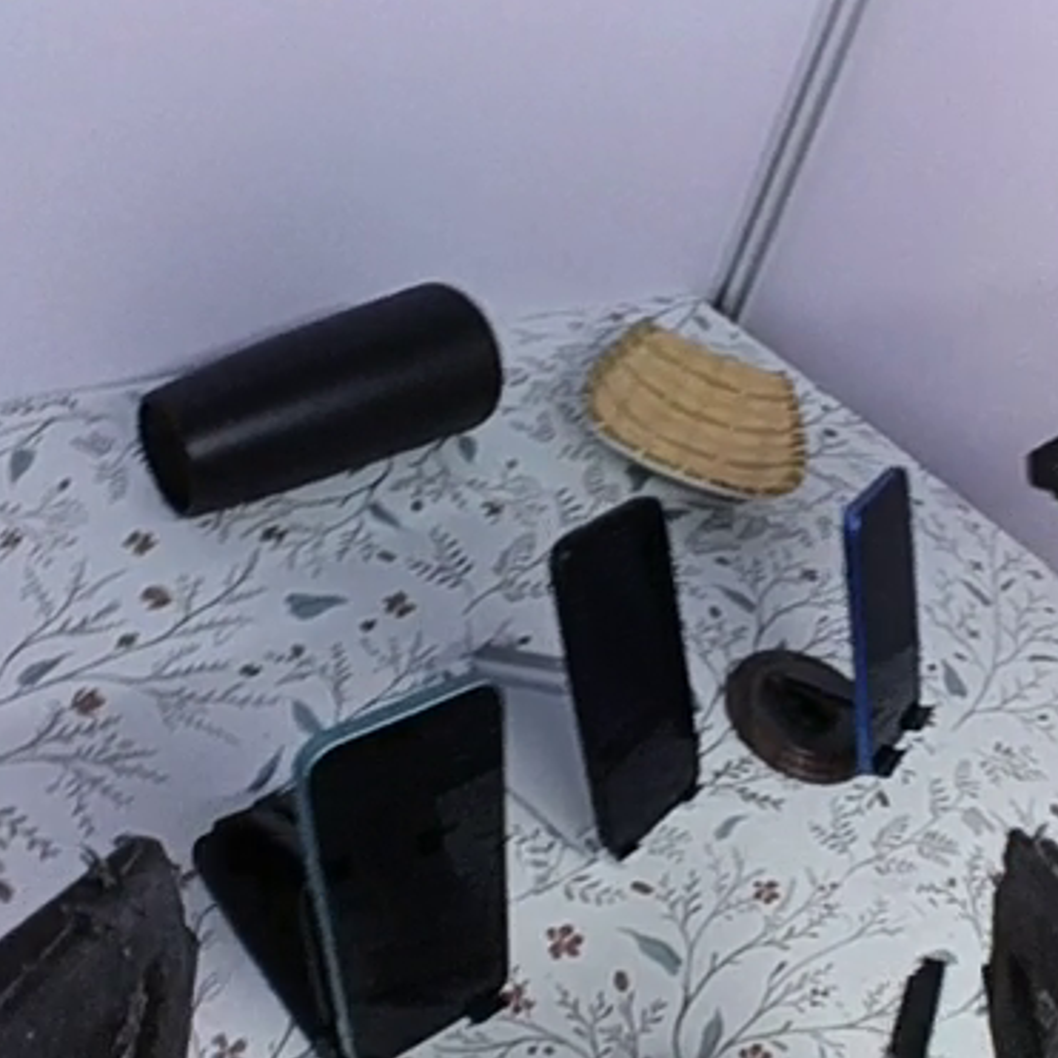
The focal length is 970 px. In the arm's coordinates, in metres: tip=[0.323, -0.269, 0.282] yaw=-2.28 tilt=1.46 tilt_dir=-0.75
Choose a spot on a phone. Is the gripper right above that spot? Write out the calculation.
Phone: at (608, 568)
Where the gripper would land: below the image
Gap right in the image ≈ 0.059 m
Gap up in the image ≈ 0.239 m
Image right, in the arm's axes = (cos(yaw), sin(yaw)) = (cos(-2.28), sin(-2.28)) = (-0.651, -0.759)
Image up, in the arm's axes = (-sin(yaw), cos(yaw)) = (0.759, -0.651)
Move = gap right · image right + gap up · image up = 0.059 · (-0.651, -0.759) + 0.239 · (0.759, -0.651) = (0.143, -0.200) m
Target = tip + move = (0.323, -0.269) + (0.143, -0.200) = (0.466, -0.469) m
Distance to move = √(0.143² + (-0.200)²) = 0.246 m
Lined up (within 0.02 m)? 0.246 ≥ 0.02, so no
